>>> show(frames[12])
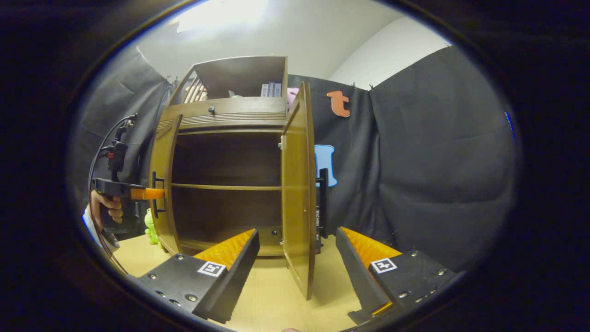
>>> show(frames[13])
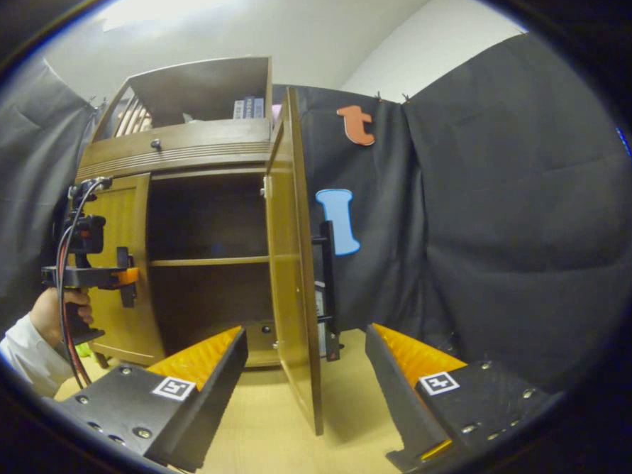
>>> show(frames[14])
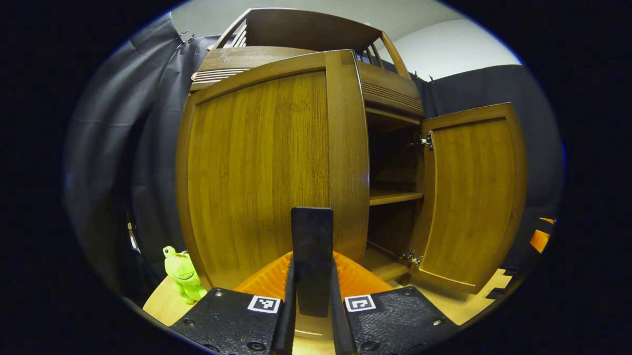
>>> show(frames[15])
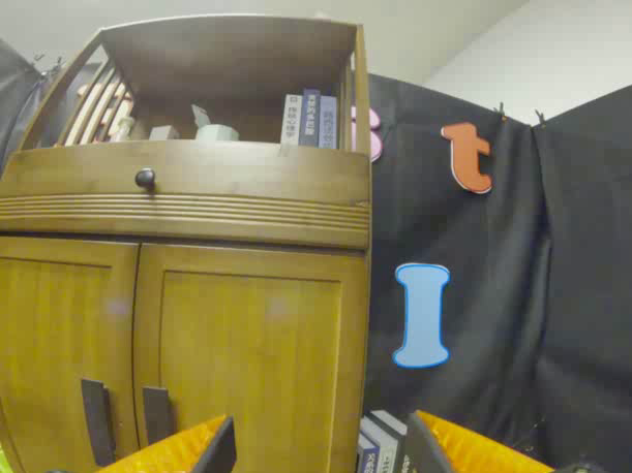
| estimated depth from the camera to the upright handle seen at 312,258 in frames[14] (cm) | 10.9 |
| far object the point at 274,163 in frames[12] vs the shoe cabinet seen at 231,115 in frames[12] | point at 274,163 in frames[12] |
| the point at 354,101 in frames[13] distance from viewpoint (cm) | 99.5 |
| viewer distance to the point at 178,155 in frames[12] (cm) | 52.3 |
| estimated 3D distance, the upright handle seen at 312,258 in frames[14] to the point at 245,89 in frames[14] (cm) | 21.4 |
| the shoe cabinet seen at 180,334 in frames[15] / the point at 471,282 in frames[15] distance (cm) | 75.2 |
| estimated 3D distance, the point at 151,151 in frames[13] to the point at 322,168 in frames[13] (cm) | 65.2 |
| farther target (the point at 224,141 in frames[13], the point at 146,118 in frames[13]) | point at 146,118 in frames[13] |
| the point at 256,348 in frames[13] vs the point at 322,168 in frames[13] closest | point at 256,348 in frames[13] |
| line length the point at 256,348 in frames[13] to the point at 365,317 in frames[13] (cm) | 50.4 |
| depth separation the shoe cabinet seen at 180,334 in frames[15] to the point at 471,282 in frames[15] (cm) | 48.6 |
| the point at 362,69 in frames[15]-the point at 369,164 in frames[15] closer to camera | point at 369,164 in frames[15] |
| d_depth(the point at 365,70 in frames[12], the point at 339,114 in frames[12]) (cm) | 21.3 |
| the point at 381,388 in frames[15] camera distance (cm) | 73.1 |
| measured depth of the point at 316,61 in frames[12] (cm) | 166.5 |
